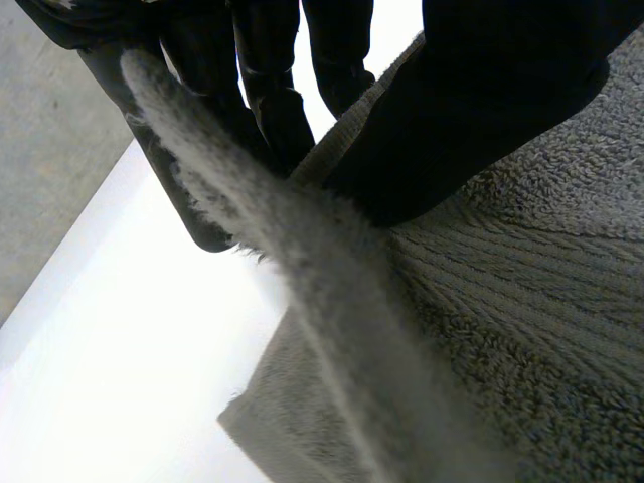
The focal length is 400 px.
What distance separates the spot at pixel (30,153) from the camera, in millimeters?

516

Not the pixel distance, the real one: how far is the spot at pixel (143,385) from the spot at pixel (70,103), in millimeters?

447

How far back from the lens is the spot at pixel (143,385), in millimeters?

260

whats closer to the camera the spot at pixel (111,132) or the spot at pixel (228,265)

spot at pixel (228,265)

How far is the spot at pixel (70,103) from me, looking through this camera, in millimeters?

526

